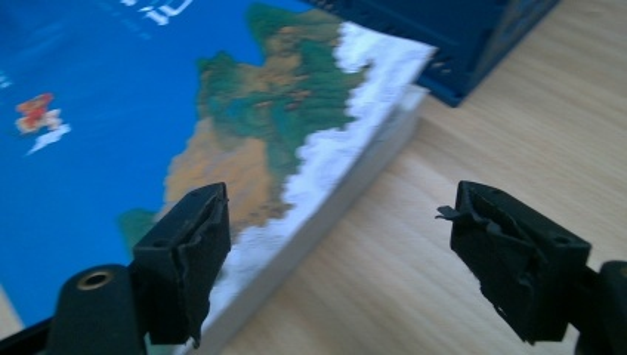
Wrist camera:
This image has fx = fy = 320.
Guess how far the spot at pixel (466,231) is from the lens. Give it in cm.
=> Depth: 8.4 cm.
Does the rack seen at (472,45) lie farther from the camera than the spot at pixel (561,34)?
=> No.
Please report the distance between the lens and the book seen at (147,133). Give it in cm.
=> I'd estimate 13.7 cm.
